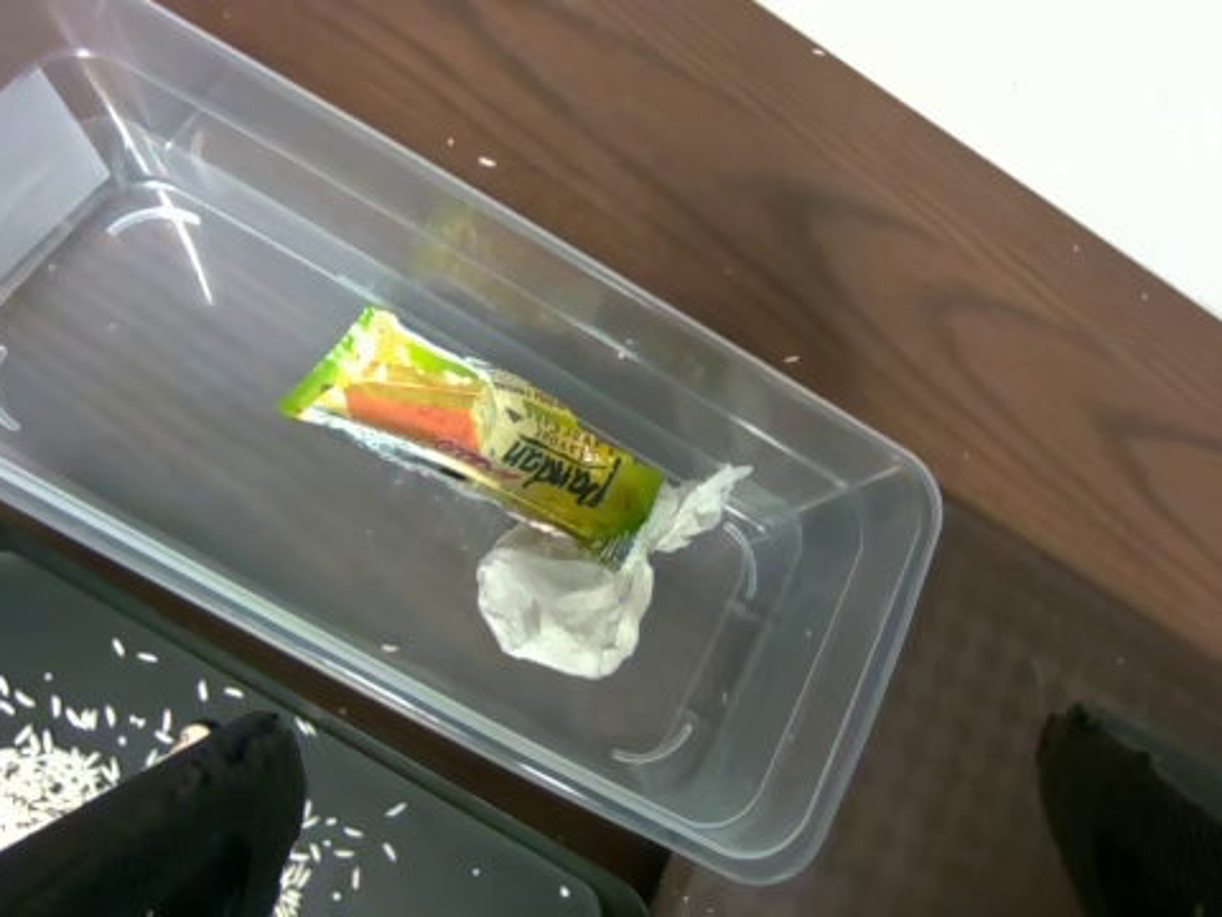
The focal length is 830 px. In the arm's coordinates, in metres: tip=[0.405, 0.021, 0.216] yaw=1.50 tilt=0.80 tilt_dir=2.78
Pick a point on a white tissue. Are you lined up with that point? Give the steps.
White tissue: at (561, 602)
Going straight down, the gripper lands at: (490, 729)
Offset right in the image ≈ 0.020 m
Offset up in the image ≈ 0.042 m
Image right, in the arm's axes = (cos(yaw), sin(yaw)) = (cos(1.50), sin(1.50)) = (0.071, 0.997)
Image up, in the arm's axes = (-sin(yaw), cos(yaw)) = (-0.997, 0.071)
Move = offset right × image right + offset up × image up = 0.020 × (0.071, 0.997) + 0.042 × (-0.997, 0.071) = (-0.040, 0.023) m
Target = tip + move = (0.405, 0.021) + (-0.040, 0.023) = (0.365, 0.044) m
Length of the move = √((-0.040)² + 0.023²) = 0.046 m
Lined up (within 0.02 m)? 0.046 ≥ 0.02, so no
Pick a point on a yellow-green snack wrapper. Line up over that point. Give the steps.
Yellow-green snack wrapper: at (423, 403)
Going straight down, the gripper lands at: (490, 729)
Offset right in the image ≈ -0.032 m
Offset up in the image ≈ 0.113 m
Image right, in the arm's axes = (cos(yaw), sin(yaw)) = (cos(1.50), sin(1.50)) = (0.071, 0.997)
Image up, in the arm's axes = (-sin(yaw), cos(yaw)) = (-0.997, 0.071)
Move = offset right × image right + offset up × image up = -0.032 × (0.071, 0.997) + 0.113 × (-0.997, 0.071) = (-0.115, -0.024) m
Target = tip + move = (0.405, 0.021) + (-0.115, -0.024) = (0.290, -0.003) m
Length of the move = √((-0.115)² + (-0.024)²) = 0.117 m
Lined up already (within 0.02 m)? 0.117 ≥ 0.02, so no
